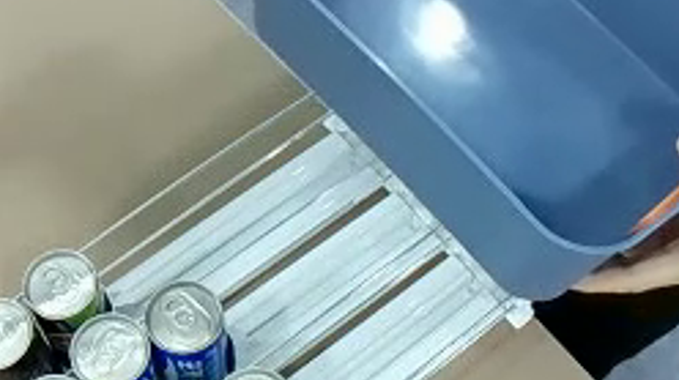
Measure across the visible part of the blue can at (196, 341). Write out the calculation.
True span ≈ 4.7 cm
Endpoints: (157, 351), (229, 333)
Span in the image = √((229 - 157)² + (351 - 333)²) = 74 px
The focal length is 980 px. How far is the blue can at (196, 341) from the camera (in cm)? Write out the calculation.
Distance from the camera = focal length · true span / span in the image = 980 · 4.7 / 74 = 62.2 cm
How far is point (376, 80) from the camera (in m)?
0.504
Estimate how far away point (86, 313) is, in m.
0.658
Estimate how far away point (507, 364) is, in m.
0.762
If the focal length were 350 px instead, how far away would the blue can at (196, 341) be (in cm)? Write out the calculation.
Distance from the camera = focal length · true span / span in the image = 350 · 4.7 / 74 = 22.2 cm
